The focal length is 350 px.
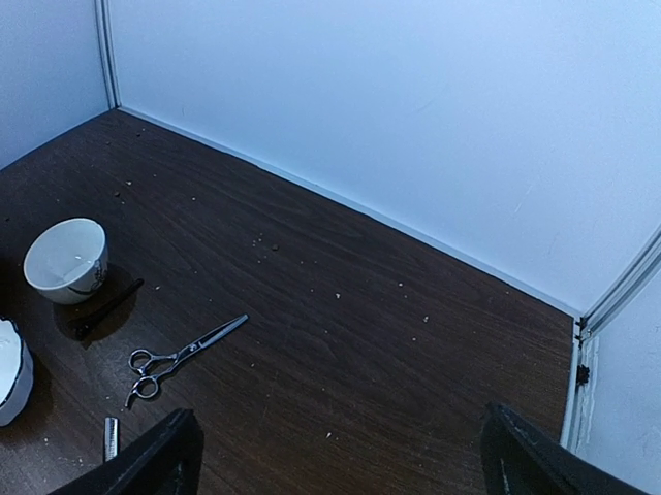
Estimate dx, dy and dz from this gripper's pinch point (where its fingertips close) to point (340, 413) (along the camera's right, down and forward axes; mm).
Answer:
(3, 112, 230)

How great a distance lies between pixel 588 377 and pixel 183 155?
78.6cm

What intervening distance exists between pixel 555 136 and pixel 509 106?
68 mm

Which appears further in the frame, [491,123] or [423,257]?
[423,257]

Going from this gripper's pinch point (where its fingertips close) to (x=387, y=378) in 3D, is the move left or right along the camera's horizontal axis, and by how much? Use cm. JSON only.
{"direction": "right", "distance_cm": 5.4}

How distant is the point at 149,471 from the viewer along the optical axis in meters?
0.07

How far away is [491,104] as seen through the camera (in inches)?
14.88

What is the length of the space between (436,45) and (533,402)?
447mm

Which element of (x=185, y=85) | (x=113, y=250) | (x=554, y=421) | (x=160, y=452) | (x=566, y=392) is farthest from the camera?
(x=185, y=85)

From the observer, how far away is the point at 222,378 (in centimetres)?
32.9

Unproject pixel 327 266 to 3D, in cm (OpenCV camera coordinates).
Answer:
(-1.0, 2.8, 45.9)

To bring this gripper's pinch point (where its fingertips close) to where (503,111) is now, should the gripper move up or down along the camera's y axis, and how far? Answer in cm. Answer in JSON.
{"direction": "up", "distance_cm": 21.8}

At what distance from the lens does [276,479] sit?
265 mm

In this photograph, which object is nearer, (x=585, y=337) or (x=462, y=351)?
(x=462, y=351)

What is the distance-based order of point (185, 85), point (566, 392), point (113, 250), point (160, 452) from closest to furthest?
1. point (160, 452)
2. point (566, 392)
3. point (113, 250)
4. point (185, 85)

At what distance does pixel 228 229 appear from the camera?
1.596 ft

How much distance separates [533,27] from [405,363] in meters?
0.41

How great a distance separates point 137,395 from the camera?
0.30 meters

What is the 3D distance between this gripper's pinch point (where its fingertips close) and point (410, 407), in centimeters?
27.7

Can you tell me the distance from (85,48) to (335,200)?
2.486 feet

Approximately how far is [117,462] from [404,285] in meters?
0.42

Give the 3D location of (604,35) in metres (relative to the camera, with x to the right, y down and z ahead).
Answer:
(0.293, -0.229, 0.254)

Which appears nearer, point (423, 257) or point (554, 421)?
point (554, 421)

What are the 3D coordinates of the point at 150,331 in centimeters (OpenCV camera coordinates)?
(-21.0, 9.8, 35.1)

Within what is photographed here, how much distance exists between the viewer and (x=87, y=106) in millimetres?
721

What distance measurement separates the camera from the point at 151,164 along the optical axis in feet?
1.91

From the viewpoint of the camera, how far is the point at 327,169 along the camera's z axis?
568mm
